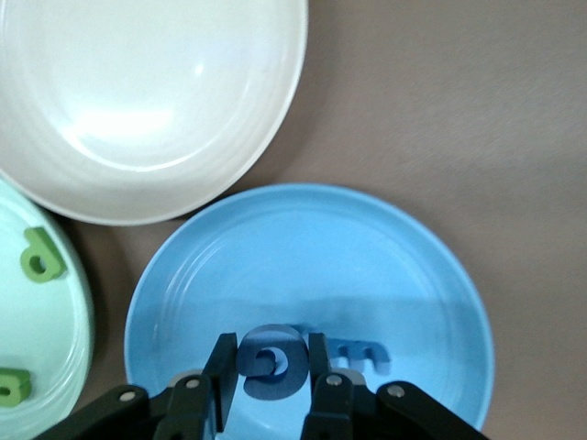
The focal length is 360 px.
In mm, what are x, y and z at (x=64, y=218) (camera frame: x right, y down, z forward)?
(-147, -2, 225)

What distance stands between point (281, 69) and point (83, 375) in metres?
0.211

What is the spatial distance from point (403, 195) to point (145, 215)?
0.145 meters

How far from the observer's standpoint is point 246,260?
0.207 m

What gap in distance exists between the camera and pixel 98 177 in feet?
0.689

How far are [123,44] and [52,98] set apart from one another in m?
0.055

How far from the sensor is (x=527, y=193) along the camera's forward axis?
19.4cm

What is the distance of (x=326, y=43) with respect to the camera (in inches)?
7.66

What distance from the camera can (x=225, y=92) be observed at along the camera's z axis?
0.200 metres

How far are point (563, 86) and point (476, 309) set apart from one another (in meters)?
0.126

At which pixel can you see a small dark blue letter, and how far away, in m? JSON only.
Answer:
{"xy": [267, 359], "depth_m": 0.148}

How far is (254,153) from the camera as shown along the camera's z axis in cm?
18.3

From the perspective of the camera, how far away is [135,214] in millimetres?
200

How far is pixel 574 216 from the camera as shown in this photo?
7.61 inches

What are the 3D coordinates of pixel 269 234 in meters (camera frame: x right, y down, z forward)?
(-0.015, 0.007, 0.200)
